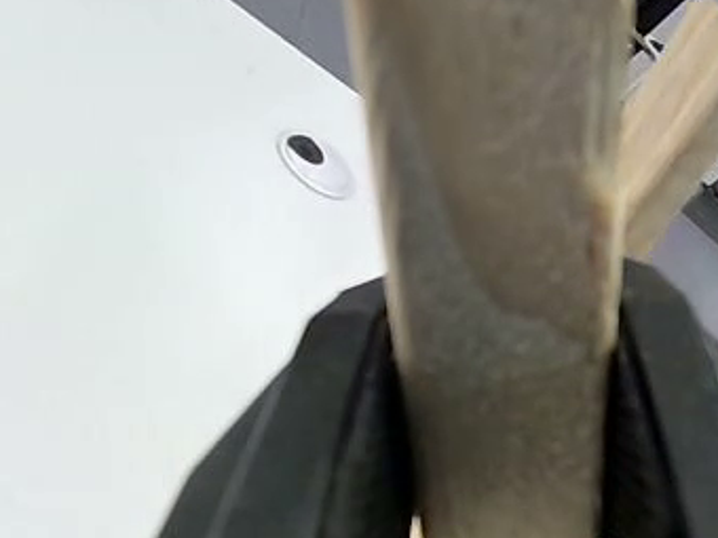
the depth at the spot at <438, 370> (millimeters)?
66 millimeters
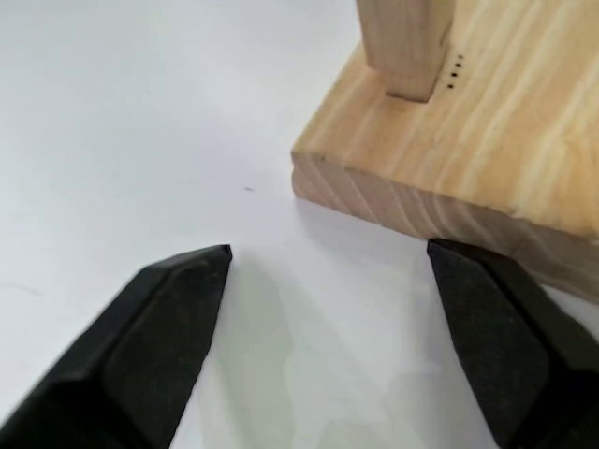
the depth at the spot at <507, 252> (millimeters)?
82 millimeters
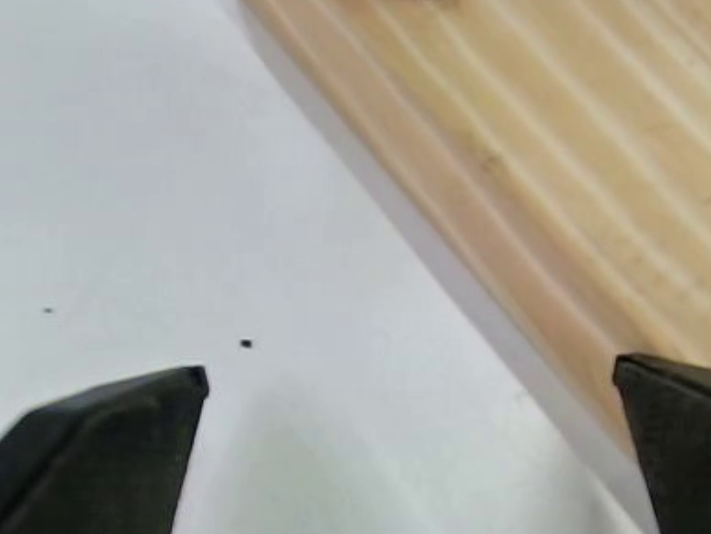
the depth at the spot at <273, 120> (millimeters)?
177 millimeters
